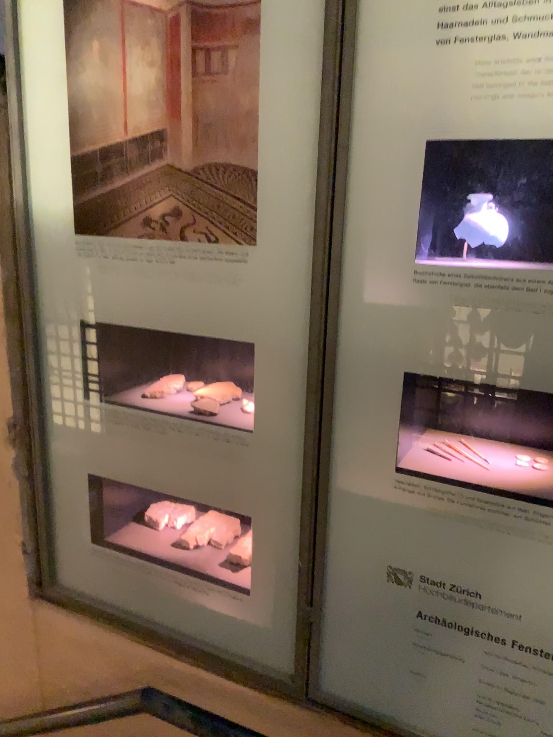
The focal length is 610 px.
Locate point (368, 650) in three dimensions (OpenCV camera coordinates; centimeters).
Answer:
(15, 46, 97)

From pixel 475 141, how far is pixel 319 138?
0.66 feet

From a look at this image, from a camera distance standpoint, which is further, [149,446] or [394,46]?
[149,446]

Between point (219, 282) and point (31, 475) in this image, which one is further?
point (31, 475)

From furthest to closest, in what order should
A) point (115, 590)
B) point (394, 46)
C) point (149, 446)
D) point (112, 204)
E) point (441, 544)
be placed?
point (115, 590) > point (149, 446) > point (112, 204) > point (441, 544) > point (394, 46)

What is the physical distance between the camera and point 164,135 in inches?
37.9

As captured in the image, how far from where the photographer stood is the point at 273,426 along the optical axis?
3.22ft

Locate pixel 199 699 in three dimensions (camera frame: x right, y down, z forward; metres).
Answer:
(-0.14, 0.64, 1.15)

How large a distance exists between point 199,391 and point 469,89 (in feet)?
2.38

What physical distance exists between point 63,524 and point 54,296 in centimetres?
47

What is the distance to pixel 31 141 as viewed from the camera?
1.09m

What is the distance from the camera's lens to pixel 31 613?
1320 millimetres

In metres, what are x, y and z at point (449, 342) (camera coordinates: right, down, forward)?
(0.23, -0.02, 0.82)

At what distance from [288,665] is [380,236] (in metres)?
0.74

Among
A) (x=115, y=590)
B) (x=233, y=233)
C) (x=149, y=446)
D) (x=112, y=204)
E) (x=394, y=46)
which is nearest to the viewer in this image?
(x=394, y=46)

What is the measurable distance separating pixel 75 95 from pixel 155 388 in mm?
558

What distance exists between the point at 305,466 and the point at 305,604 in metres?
0.23

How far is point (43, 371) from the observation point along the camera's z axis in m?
1.19

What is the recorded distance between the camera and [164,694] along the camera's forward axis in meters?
1.18

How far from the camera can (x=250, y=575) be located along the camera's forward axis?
107 centimetres

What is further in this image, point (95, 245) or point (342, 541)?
point (95, 245)

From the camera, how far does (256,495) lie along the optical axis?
3.35 ft

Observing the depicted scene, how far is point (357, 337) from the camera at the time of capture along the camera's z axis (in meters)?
0.88
